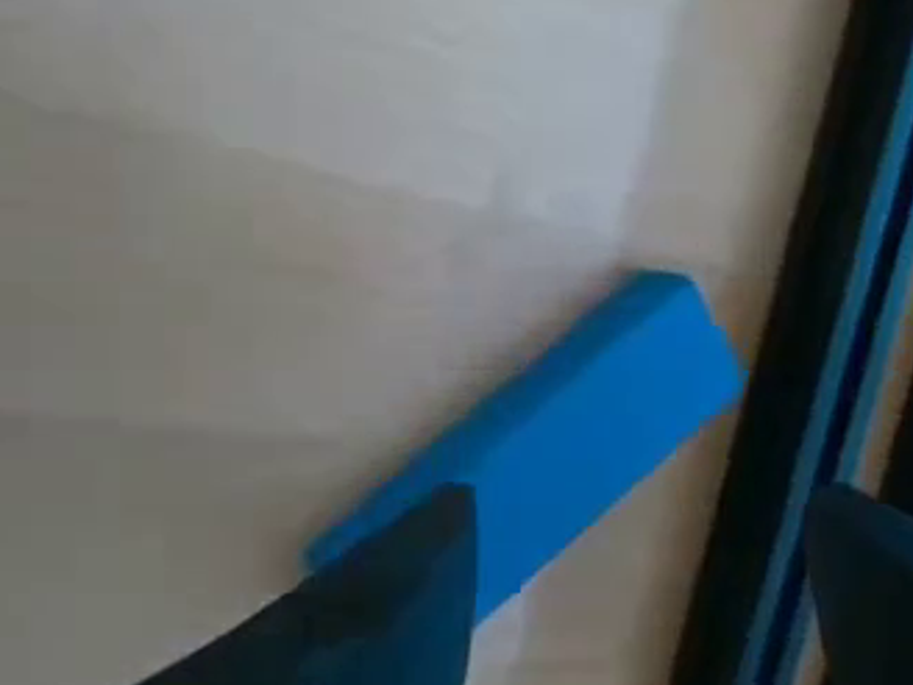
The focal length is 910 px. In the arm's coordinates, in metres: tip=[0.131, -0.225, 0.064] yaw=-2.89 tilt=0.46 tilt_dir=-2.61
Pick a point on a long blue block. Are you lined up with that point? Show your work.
Long blue block: pixel (585, 421)
Where the gripper would land: (446, 389)
Offset right in the image ≈ 0.026 m
Offset up in the image ≈ -0.007 m
Image right, in the arm's axes = (cos(yaw), sin(yaw)) = (cos(-2.89), sin(-2.89)) = (-0.969, -0.249)
Image up, in the arm's axes = (-sin(yaw), cos(yaw)) = (0.249, -0.969)
Move = offset right × image right + offset up × image up = 0.026 × (-0.969, -0.249) + (-0.007) × (0.249, -0.969) = (-0.027, 0.000) m
Goal = tip + move = (0.131, -0.225) + (-0.027, 0.000) = (0.104, -0.225) m
Distance to move = √((-0.027)² + 0.000²) = 0.027 m
Lined up (within 0.02 m)? 0.027 ≥ 0.02, so no
